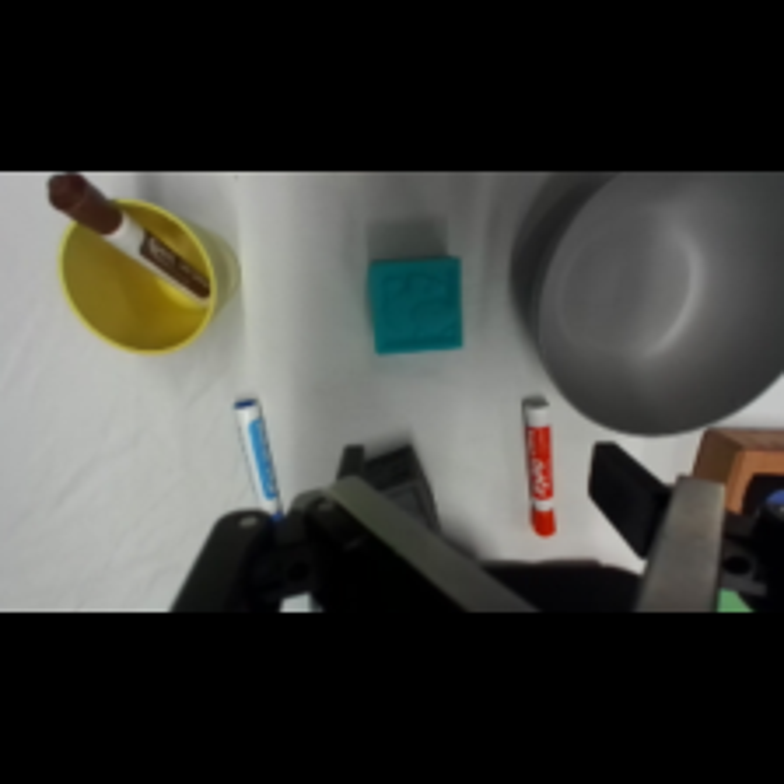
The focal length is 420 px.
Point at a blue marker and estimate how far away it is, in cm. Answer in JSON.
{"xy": [250, 411], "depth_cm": 31.6}
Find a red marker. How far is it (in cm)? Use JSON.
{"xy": [537, 411], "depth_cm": 32.7}
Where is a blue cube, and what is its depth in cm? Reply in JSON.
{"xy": [418, 302], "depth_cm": 25.9}
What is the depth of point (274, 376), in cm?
32.2
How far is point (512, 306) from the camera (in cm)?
31.3
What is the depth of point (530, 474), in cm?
35.0
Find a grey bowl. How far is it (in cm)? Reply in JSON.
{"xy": [659, 313], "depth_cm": 31.5}
